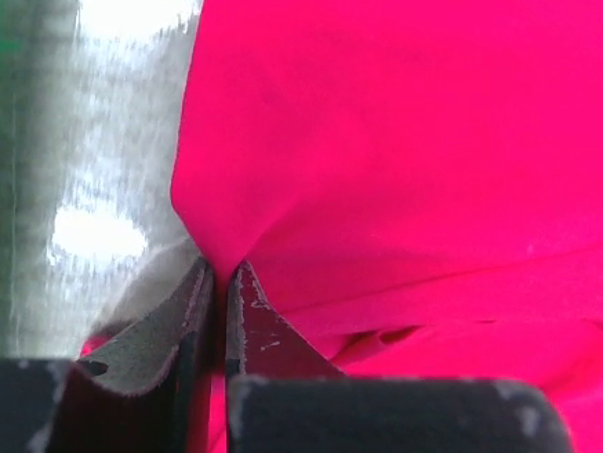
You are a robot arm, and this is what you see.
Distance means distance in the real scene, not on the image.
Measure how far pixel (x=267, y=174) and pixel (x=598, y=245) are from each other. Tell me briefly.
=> Approximately 133 millimeters.
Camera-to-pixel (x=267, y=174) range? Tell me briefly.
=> 185 millimeters or so.
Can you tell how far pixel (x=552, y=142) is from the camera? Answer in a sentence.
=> It's roughly 208 millimeters from the lens.
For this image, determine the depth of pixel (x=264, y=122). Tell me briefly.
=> 187 millimeters from the camera.
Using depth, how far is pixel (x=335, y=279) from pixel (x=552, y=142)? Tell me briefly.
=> 95 millimeters
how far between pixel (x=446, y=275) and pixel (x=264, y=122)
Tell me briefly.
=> About 89 millimeters, straight-line.
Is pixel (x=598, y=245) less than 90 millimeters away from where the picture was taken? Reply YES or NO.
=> NO
